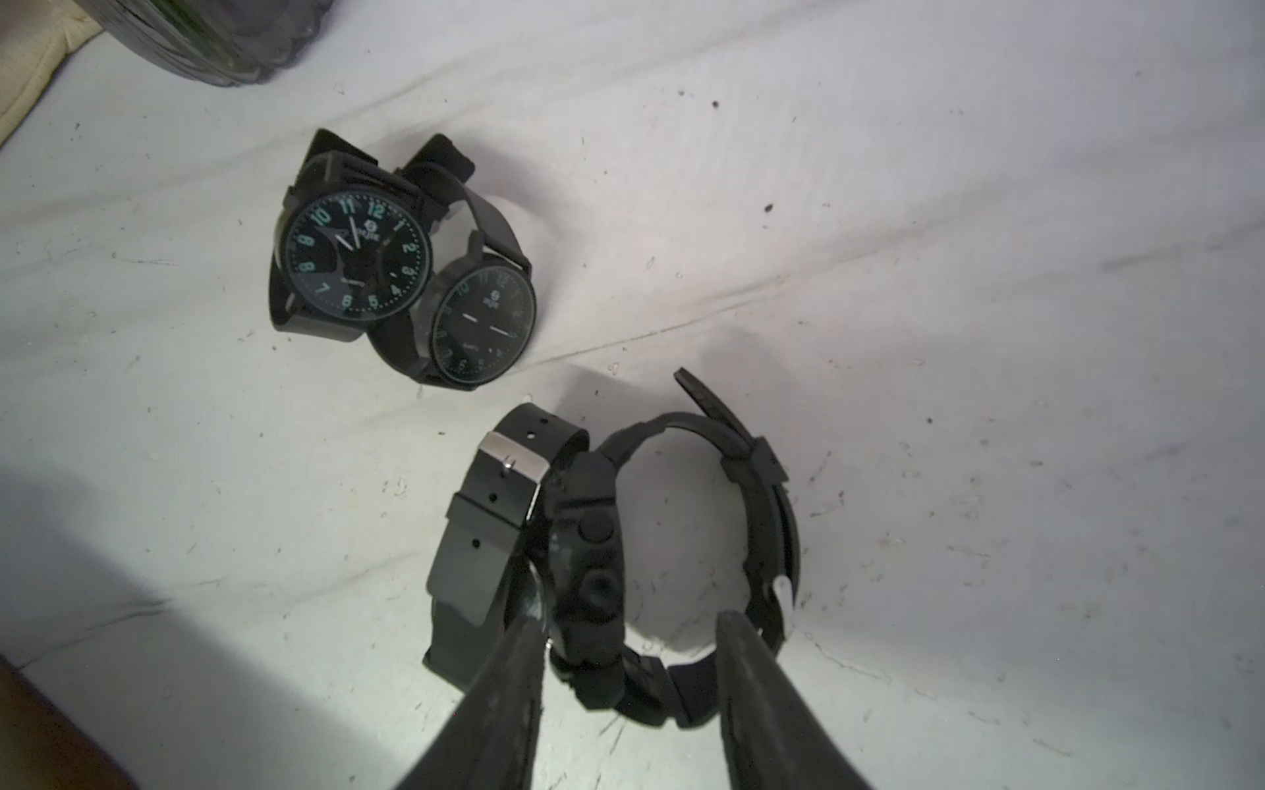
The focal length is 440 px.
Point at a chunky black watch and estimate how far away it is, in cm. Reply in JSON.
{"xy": [353, 284], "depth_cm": 13.5}
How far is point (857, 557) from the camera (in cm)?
13.3
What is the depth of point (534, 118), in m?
0.18
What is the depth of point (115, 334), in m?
0.19
